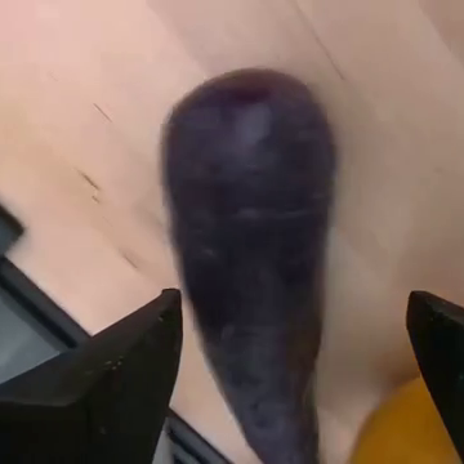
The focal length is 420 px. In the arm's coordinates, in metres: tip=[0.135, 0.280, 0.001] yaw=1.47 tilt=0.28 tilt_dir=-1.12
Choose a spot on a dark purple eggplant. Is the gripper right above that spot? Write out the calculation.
Dark purple eggplant: at (254, 245)
Going straight down, the gripper lands at: (301, 307)
Error right in the picture ≈ -0.010 m
Error up in the picture ≈ 0.024 m
Picture right, in the arm's axes = (cos(yaw), sin(yaw)) = (cos(1.47), sin(1.47)) = (0.101, 0.995)
Picture up, in the arm's axes = (-sin(yaw), cos(yaw)) = (-0.995, 0.101)
Move = error right × picture right + error up × picture up = -0.010 × (0.101, 0.995) + 0.024 × (-0.995, 0.101) = (-0.025, -0.008) m
Goal = tip + move = (0.135, 0.280) + (-0.025, -0.008) = (0.110, 0.272) m
Length of the move = √((-0.025)² + (-0.008)²) = 0.026 m
Lined up (within 0.02 m)? 0.026 ≥ 0.02, so no
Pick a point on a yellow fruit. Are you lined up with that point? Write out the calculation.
Yellow fruit: at (414, 425)
Going straight down, the gripper lands at: (301, 307)
Error right in the picture ≈ 0.031 m
Error up in the picture ≈ -0.022 m
Picture right, in the arm's axes = (cos(yaw), sin(yaw)) = (cos(1.47), sin(1.47)) = (0.101, 0.995)
Picture up, in the arm's axes = (-sin(yaw), cos(yaw)) = (-0.995, 0.101)
Move = error right × picture right + error up × picture up = 0.031 × (0.101, 0.995) + (-0.022) × (-0.995, 0.101) = (0.025, 0.029) m
Goal = tip + move = (0.135, 0.280) + (0.025, 0.029) = (0.160, 0.309) m
Length of the move = √(0.025² + 0.029²) = 0.038 m
Lined up (within 0.02 m)? 0.038 ≥ 0.02, so no
